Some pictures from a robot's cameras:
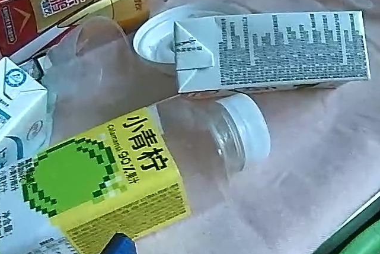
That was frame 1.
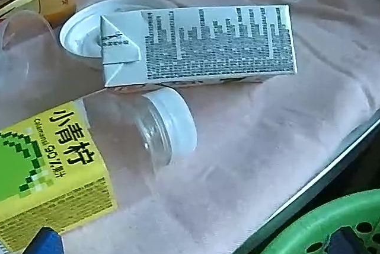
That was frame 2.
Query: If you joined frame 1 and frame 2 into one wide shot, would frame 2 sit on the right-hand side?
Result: yes
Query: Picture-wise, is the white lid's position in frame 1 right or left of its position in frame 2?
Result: right
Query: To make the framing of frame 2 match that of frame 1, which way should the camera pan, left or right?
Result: left
